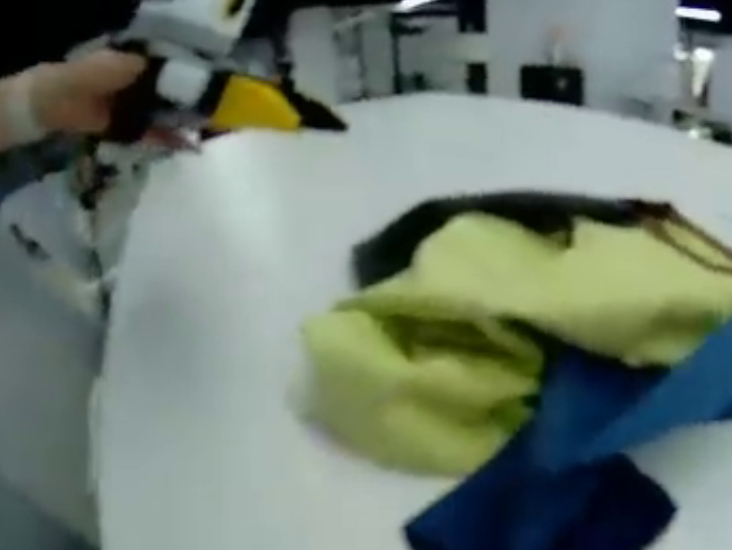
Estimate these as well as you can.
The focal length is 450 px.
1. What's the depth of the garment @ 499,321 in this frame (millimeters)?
165 millimeters, roughly.
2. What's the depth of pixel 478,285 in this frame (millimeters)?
200 millimeters, roughly.
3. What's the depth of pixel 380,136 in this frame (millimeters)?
855 millimeters, roughly.
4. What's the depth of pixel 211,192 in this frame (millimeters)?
679 millimeters, roughly.
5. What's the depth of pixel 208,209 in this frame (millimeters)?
585 millimeters, roughly.
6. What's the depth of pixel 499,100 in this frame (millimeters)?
1392 millimeters, roughly.
